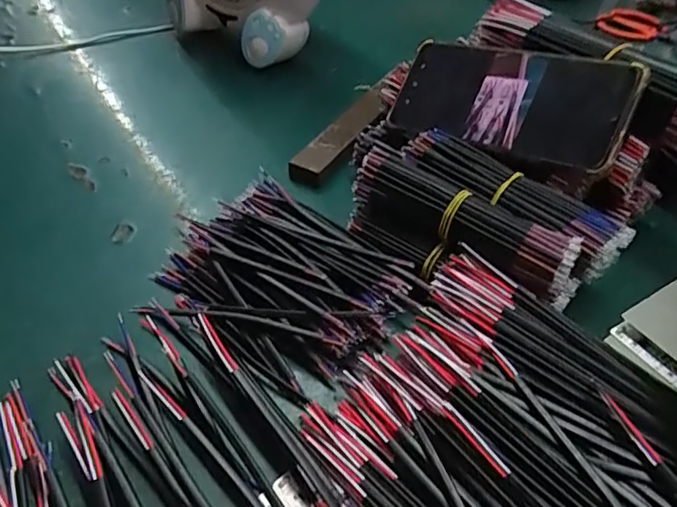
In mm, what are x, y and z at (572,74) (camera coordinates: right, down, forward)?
(152, -116, 346)

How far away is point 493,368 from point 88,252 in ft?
0.959

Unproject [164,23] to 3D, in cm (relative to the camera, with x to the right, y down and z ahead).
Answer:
(-21.0, -27.7, 64.2)

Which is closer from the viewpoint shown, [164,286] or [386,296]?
[386,296]

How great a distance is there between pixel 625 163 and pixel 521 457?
20.3 cm

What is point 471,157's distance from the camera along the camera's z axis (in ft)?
1.191

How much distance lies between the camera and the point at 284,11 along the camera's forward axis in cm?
52.7

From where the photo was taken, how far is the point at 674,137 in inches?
13.12

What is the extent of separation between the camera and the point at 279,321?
12.54 inches

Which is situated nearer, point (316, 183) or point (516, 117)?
point (516, 117)

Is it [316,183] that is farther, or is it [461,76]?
[316,183]

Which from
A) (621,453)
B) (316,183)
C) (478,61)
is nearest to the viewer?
(621,453)

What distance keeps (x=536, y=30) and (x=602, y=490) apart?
30.4 cm

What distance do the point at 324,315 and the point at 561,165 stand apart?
0.585 feet

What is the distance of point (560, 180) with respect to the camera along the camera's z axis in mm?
348

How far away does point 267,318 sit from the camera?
0.320 m

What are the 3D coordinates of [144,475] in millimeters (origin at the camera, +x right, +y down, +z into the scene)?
(-99, 113, 271)

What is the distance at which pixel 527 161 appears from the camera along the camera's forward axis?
1.144 feet

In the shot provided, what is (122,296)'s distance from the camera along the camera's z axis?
35.6 cm

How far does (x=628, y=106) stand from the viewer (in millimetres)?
326

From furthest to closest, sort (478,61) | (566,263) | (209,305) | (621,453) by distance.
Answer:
1. (478,61)
2. (209,305)
3. (566,263)
4. (621,453)

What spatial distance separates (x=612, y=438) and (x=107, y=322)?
292 mm

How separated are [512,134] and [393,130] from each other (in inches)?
3.52
